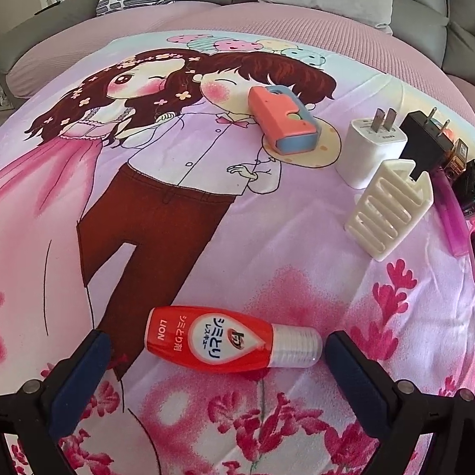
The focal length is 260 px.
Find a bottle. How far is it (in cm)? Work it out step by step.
Position in the image: (192, 337)
Endpoints: (230, 372), (237, 312)
Span in the image = sqrt((237 - 230)**2 + (372 - 312)**2) = 60 px
Actual span ~ 2.5 cm
Distance from the camera = focal length * actual span / span in the image = 260 * 2.5 / 60 = 10.8 cm
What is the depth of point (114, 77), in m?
0.218
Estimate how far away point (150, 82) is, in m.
0.207
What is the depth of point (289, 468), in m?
0.083
